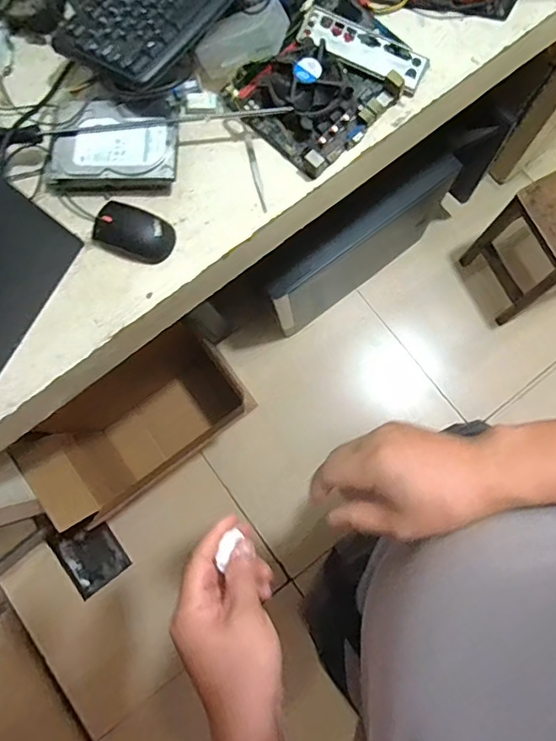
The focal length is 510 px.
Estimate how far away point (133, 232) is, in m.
0.601
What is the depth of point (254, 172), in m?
0.635
